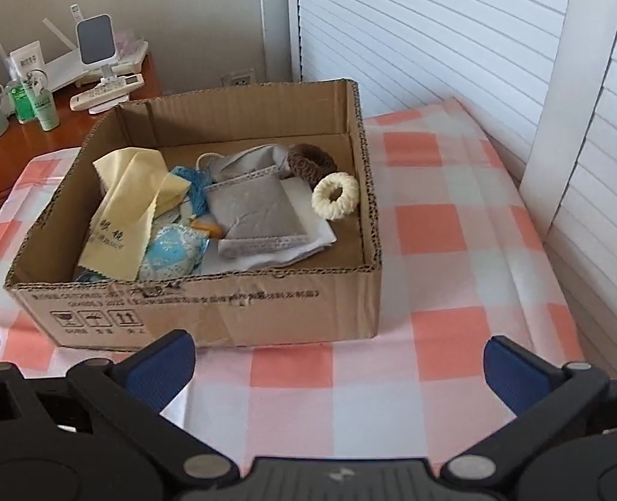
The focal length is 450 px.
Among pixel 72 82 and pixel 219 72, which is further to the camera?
pixel 219 72

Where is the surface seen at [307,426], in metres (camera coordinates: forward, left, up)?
(0.269, 0.002, -0.111)

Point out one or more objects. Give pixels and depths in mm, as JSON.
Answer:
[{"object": "brown scrunchie", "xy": [313, 161], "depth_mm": 390}, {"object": "open cardboard box", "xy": [212, 308], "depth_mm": 268}, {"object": "grey pouch", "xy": [254, 212], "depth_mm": 343}, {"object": "yellow cloth", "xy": [125, 206], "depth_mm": 342}, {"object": "light blue sachet", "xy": [176, 251], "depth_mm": 319}, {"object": "cream scrunchie", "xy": [335, 195], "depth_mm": 367}]

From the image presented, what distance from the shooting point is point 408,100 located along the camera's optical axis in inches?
24.86

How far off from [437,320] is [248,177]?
19.5 cm

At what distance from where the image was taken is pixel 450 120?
0.486m

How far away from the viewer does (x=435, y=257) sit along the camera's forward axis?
349 millimetres

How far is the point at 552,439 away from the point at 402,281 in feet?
0.915

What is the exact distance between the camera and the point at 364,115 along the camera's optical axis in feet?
2.584

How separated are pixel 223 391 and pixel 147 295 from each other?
0.083 meters

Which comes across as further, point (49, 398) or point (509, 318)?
point (509, 318)

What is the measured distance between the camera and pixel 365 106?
0.774 m

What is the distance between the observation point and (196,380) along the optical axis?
11.58 inches

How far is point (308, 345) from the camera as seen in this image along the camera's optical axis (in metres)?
0.309

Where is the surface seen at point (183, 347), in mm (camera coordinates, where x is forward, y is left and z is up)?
(124, 36, -28)

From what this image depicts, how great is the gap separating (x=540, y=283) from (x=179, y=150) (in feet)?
1.228

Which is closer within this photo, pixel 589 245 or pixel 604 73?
pixel 604 73

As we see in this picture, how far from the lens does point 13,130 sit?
2.221 ft
